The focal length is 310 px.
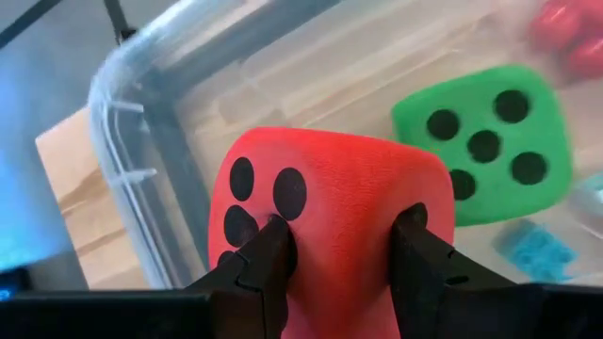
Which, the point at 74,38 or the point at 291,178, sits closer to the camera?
the point at 291,178

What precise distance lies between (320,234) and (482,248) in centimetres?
20.3

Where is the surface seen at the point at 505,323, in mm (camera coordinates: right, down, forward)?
(30, 22, 45)

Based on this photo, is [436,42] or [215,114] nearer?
[436,42]

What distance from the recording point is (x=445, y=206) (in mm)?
114

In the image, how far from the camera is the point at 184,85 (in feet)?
0.95

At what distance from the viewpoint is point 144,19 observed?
1.32 m

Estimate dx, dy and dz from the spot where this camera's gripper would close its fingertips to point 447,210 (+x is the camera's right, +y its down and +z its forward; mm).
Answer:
(44, -4, 6)

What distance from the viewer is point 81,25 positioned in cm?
141.4

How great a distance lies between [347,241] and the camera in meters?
0.08

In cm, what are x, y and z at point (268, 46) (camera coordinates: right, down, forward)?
(-3.1, -11.1, 27.0)

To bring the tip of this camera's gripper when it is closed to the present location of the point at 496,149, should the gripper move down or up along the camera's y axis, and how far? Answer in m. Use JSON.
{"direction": "up", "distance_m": 0.031}

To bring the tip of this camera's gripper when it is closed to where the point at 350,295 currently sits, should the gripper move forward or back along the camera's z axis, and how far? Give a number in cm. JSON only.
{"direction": "back", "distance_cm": 2.7}

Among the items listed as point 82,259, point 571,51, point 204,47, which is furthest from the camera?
point 82,259

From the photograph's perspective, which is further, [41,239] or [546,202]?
[41,239]

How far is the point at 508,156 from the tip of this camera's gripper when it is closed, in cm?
10.7

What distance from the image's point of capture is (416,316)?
7.2cm

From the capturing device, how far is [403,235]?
8.3cm

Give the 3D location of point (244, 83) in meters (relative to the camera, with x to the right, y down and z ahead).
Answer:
(-0.054, -0.081, 0.279)

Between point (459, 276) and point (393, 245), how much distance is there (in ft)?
0.08

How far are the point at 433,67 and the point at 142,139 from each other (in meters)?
0.26

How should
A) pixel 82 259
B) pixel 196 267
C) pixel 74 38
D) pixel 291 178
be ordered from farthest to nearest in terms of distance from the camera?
pixel 74 38, pixel 82 259, pixel 196 267, pixel 291 178

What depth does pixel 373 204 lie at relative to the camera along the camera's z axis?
0.276ft

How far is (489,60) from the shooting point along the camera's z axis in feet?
0.74

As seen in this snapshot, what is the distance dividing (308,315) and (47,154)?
0.40m

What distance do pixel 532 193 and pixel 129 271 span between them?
0.36 metres

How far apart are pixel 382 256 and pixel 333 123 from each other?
7.19 inches
